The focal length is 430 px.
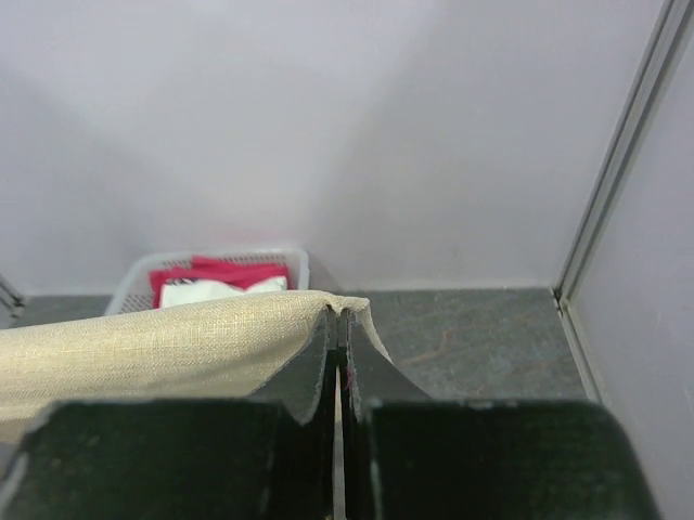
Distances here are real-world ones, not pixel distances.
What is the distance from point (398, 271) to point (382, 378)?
74.9 cm

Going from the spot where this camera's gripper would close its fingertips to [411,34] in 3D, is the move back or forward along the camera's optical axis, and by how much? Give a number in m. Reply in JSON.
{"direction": "forward", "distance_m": 0.383}

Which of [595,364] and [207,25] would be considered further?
[595,364]

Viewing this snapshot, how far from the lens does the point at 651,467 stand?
552 millimetres

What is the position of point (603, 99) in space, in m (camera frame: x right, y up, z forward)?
(0.349, 0.219, 0.567)

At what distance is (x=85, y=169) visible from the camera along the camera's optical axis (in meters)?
0.711

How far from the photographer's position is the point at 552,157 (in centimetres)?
63.5

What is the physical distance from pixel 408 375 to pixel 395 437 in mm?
708

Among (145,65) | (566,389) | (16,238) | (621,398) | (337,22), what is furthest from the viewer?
(16,238)

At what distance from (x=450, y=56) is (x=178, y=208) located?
0.514 metres

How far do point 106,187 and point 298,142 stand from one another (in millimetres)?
360

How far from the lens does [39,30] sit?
0.560m

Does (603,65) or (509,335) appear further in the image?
(509,335)

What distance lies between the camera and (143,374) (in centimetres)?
15.5

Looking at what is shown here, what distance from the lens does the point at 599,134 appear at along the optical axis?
60.3 cm

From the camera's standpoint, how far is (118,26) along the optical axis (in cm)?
55.0

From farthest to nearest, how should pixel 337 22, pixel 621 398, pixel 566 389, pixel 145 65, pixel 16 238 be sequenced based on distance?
pixel 16 238
pixel 566 389
pixel 621 398
pixel 145 65
pixel 337 22

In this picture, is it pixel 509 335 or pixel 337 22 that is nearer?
pixel 337 22

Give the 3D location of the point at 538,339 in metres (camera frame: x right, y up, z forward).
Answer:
(0.336, -0.137, 0.733)

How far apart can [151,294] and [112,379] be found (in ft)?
2.410

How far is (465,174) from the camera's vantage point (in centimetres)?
66.7

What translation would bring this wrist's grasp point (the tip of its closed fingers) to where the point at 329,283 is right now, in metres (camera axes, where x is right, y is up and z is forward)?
(-0.030, -0.024, 0.717)

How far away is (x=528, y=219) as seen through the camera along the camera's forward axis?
2.356 ft

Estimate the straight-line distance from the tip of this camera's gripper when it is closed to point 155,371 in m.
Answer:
0.071

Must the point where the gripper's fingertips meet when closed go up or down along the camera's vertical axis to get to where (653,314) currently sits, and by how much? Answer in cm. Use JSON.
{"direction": "down", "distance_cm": 5.0}

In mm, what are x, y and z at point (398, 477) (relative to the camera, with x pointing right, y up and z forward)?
(4, -16, 31)

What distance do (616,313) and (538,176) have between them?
0.241m
